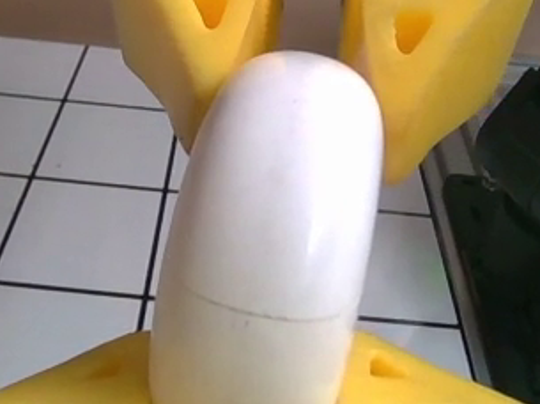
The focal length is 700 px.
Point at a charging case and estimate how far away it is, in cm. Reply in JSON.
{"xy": [275, 256], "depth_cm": 6.3}
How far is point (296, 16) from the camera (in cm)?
72.0
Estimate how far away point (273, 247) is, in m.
0.063
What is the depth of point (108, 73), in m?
0.641
